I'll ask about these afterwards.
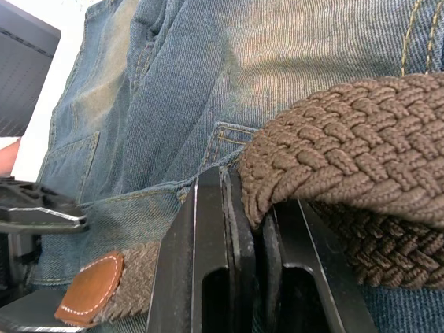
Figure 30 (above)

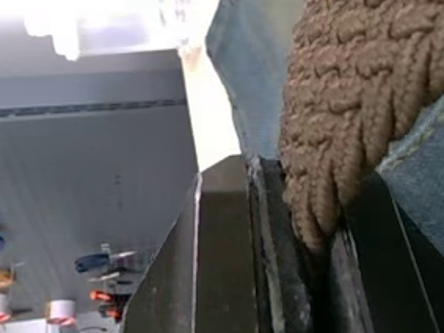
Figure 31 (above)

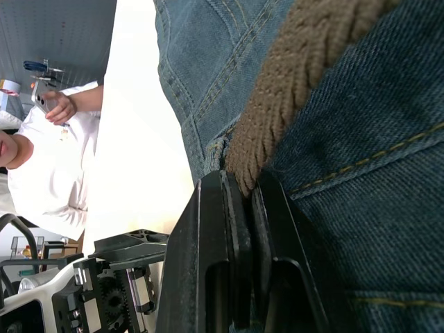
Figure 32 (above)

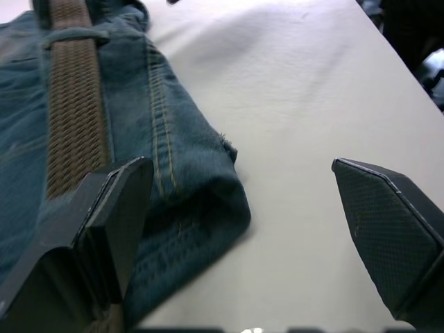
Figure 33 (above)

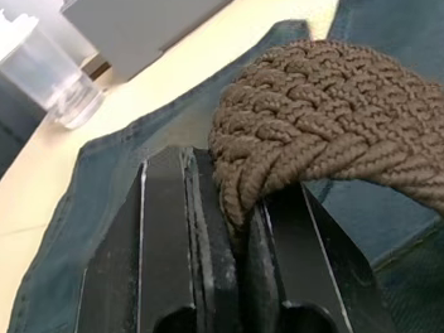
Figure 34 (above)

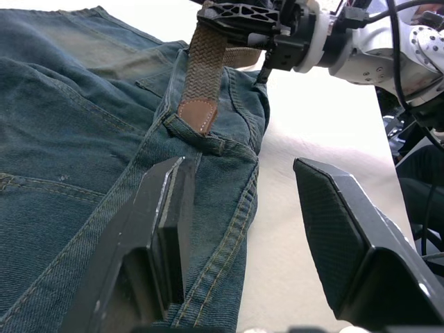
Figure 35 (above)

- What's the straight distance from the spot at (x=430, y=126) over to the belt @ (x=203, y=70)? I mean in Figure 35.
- ~25.6 cm
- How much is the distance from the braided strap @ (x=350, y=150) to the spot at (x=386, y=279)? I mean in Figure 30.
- Just about 3.6 cm.
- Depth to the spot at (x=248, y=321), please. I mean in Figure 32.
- Somewhere near 6.5 cm.
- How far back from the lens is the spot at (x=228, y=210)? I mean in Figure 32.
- 6.9 cm.
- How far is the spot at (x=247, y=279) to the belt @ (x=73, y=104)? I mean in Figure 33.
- ~17.1 cm
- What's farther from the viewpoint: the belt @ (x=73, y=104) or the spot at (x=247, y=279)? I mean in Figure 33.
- The belt @ (x=73, y=104).
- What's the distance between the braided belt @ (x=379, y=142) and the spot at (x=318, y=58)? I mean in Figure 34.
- About 1.7 cm.
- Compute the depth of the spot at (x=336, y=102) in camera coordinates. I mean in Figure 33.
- Close to 19.1 cm.
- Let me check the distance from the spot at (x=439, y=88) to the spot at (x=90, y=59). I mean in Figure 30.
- It's about 36.1 cm.
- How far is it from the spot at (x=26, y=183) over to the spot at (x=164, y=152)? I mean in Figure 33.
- Around 10.0 cm.
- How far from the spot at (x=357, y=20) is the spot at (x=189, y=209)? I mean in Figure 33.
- They're about 26.6 cm apart.
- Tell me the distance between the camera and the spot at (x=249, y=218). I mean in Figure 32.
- The spot at (x=249, y=218) sits about 7.1 cm away.
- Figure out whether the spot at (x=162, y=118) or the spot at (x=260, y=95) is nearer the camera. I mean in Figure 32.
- It looks like the spot at (x=260, y=95) is nearer.
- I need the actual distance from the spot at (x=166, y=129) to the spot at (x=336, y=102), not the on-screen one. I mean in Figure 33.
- Close to 12.0 cm.
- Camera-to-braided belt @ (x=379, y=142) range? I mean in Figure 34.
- I'd say 7.0 cm.
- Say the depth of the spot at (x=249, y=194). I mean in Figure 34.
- Estimated at 6.9 cm.
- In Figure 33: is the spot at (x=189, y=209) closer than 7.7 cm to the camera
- No
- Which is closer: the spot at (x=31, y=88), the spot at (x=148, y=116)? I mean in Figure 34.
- Looks like the spot at (x=148, y=116).
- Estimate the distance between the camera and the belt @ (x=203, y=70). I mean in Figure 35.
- The camera is 25.6 cm from the belt @ (x=203, y=70).
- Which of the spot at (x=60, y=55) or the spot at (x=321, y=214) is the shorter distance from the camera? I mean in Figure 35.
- The spot at (x=321, y=214), it seems.
